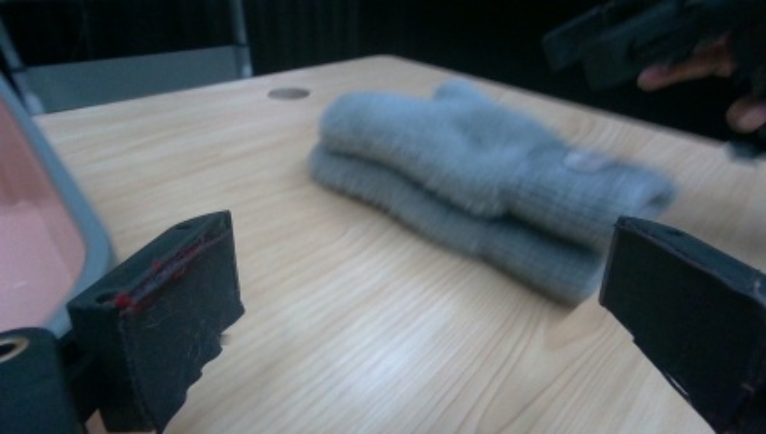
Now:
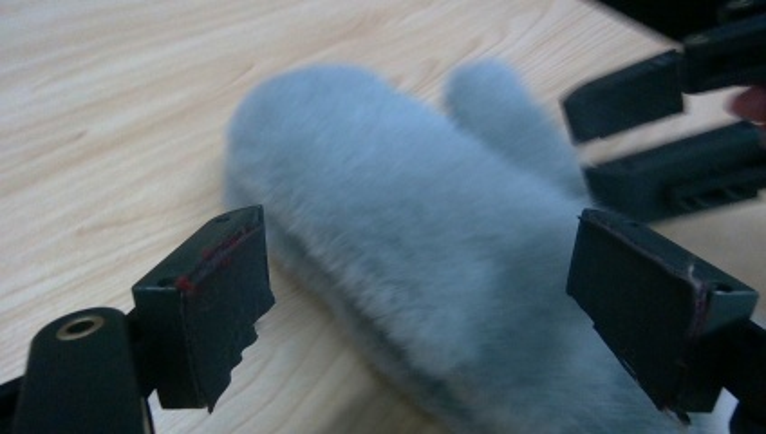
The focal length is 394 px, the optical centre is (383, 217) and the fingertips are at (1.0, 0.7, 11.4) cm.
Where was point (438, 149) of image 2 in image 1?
[429, 106]
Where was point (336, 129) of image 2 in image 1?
[380, 100]
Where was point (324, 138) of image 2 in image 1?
[376, 104]
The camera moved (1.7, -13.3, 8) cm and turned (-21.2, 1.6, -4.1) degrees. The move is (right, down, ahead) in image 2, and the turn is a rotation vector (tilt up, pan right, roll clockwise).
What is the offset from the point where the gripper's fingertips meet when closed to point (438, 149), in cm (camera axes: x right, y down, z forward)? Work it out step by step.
Match in image 1: (429, 106)
Lens distortion: small
Without the rotation = (429, 106) rotated by (21.2, -1.6, 4.1) degrees = (441, -74)
Parallax in y = -74 - 149 = -223 px
Pixels from centre = -74 - 217 = -291 px
Depth = (focal length × move down - pixels from centre × move ahead) / parallax = (394 × (-13.3) - (-291) × 8) / (-223) = (-5240.2 - (-2328)) / (-223) = -2912.2 / (-223) = 13.1 cm
Right of the camera = (x - centre x) × depth / focal length = (438 - 383) × 13.1 / 394 = 1.8 cm
Down from the camera = (y - centre y) × depth / focal length = (149 - 217) × 13.1 / 394 = -2.3 cm
From the fingertips = (right, down, depth) - fingertips = (1.8, -2.3, 13.1) - (1.0, 0.7, 11.4) = (0.8, -3.0, 1.7) cm
Between the fingers? no
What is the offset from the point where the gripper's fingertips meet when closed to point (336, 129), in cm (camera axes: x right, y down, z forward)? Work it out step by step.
Match in image 1: (380, 100)
Lens distortion: small
Without the rotation = (380, 100) rotated by (21.2, -1.6, 4.1) degrees = (383, -88)
Parallax in y = -88 - 129 = -217 px
Pixels from centre = -88 - 217 = -305 px
Depth = (focal length × move down - pixels from centre × move ahead) / parallax = (394 × (-13.3) - (-305) × 8) / (-217) = (-5240.2 - (-2440)) / (-217) = -2800.2 / (-217) = 12.9 cm
Right of the camera = (x - centre x) × depth / focal length = (336 - 383) × 12.9 / 394 = -1.5 cm
Down from the camera = (y - centre y) × depth / focal length = (129 - 217) × 12.9 / 394 = -2.9 cm
From the fingertips = (right, down, depth) - fingertips = (-1.5, -2.9, 12.9) - (1.0, 0.7, 11.4) = (-2.5, -3.6, 1.5) cm
Between the fingers? no
